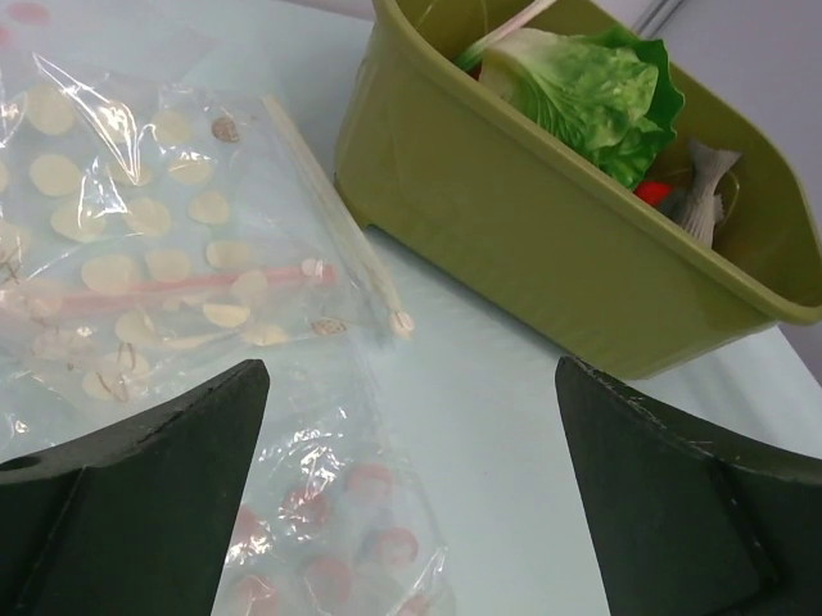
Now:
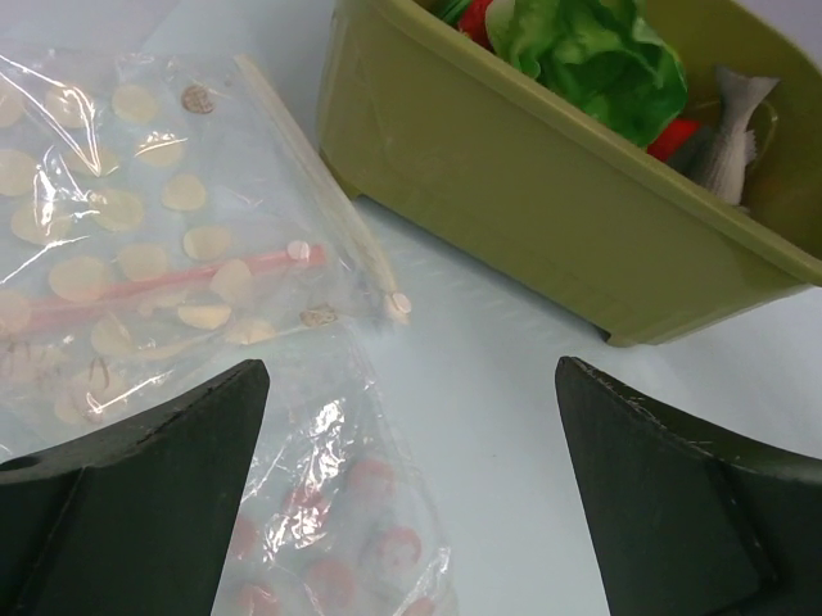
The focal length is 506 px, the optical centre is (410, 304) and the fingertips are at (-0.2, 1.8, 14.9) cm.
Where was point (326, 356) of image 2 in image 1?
[332, 364]
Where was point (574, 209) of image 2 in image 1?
[566, 244]
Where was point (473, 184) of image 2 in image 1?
[477, 218]
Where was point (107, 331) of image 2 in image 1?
[132, 322]
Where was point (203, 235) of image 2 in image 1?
[225, 246]
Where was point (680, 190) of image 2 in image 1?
[660, 228]
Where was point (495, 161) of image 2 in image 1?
[498, 197]
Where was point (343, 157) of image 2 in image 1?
[358, 189]
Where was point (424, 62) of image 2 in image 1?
[443, 105]
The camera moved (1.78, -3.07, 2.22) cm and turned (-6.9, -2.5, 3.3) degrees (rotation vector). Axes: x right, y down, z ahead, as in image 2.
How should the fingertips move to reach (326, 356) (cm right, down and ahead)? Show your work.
Match in image 1: (332, 364)
Lens distortion: small
With the camera's turn undone = (332, 364) rotated by (6.9, 2.5, -3.3) degrees = (357, 306)
Parallax in y = 306 - 356 = -50 px
Pixels from centre = 306 - 304 = 2 px
Depth = (focal length · move down - pixels from centre · move ahead) / parallax = (506 · (-3.07) - 2 · 2.22) / (-50) = (-1553.42 - 4.44) / (-50) = -1557.86 / (-50) = 31.2 cm
Right of the camera = (x - centre x) · depth / focal length = (326 - 410) · 31.2 / 506 = -5.2 cm
Down from the camera = (y - centre y) · depth / focal length = (356 - 304) · 31.2 / 506 = 3.2 cm
From the fingertips = (right, down, depth) - fingertips = (-5.2, 3.2, 31.2) - (-0.2, 1.8, 14.9) = (-5.0, 1.4, 16.3) cm
Would closing now pinch that exact spot? no
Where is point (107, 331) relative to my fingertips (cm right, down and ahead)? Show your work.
Match in image 1: (132, 322)
Lens distortion: small
With the camera's turn undone = (132, 322) rotated by (6.9, 2.5, -3.3) degrees = (160, 276)
Parallax in y = 276 - 331 = -55 px
Pixels from centre = 276 - 304 = -28 px
Depth = (focal length · move down - pixels from centre · move ahead) / parallax = (506 · (-3.07) - (-28) · 2.22) / (-55) = (-1553.42 - (-62.16)) / (-55) = -1491.26 / (-55) = 27.1 cm
Right of the camera = (x - centre x) · depth / focal length = (107 - 410) · 27.1 / 506 = -16.2 cm
Down from the camera = (y - centre y) · depth / focal length = (331 - 304) · 27.1 / 506 = 1.4 cm
From the fingertips = (right, down, depth) - fingertips = (-16.2, 1.4, 27.1) - (-0.2, 1.8, 14.9) = (-16.0, -0.4, 12.2) cm
Would closing now pinch that exact spot? no
